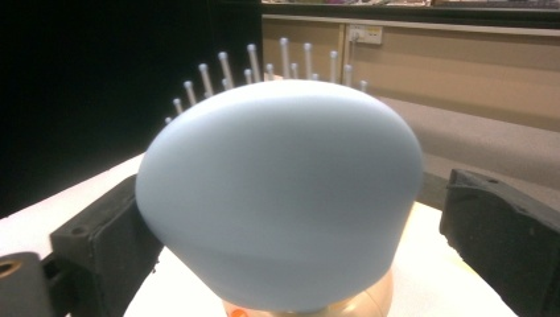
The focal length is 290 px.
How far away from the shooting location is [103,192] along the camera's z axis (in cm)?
39.2

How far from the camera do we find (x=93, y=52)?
1.050 metres

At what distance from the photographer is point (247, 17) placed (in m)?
1.222

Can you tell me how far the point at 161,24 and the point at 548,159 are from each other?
1.931 metres

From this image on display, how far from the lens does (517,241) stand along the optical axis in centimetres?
6.8

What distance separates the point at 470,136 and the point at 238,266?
1.816 m

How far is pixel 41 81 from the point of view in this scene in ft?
3.092

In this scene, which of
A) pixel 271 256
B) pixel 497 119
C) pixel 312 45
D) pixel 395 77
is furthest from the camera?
pixel 312 45

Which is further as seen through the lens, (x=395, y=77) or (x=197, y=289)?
(x=395, y=77)

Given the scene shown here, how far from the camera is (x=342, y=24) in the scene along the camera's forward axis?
1478 mm

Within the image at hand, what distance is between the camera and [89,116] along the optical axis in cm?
109.7

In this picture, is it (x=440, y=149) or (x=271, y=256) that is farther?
(x=440, y=149)

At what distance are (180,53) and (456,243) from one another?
138.8 cm

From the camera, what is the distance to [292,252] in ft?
0.254

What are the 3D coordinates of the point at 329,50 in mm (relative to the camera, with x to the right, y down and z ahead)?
(281, -605, 1613)

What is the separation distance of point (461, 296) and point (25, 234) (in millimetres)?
458

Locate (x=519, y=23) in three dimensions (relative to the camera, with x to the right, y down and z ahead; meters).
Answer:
(0.609, -0.343, 0.724)
